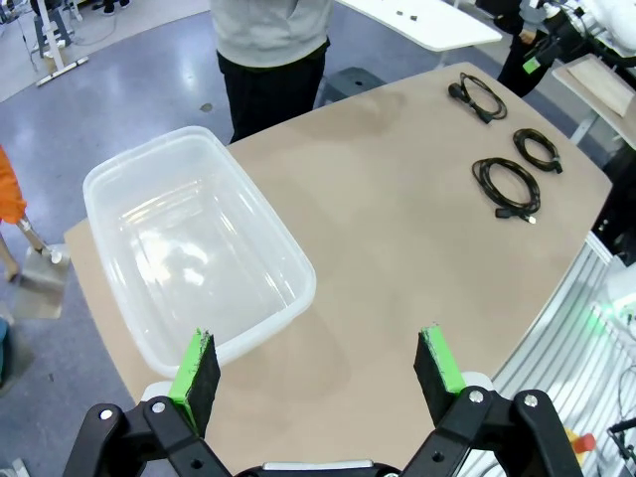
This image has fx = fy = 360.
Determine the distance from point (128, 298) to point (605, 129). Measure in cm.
Approx. 387.3cm.
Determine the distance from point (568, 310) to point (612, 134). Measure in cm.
Approx. 312.5cm.
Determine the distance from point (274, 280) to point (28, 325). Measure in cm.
Approx. 146.6cm.
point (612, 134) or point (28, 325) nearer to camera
Point (28, 325).
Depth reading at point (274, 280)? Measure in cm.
Approx. 50.9cm.
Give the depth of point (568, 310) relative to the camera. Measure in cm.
Approx. 71.1cm.
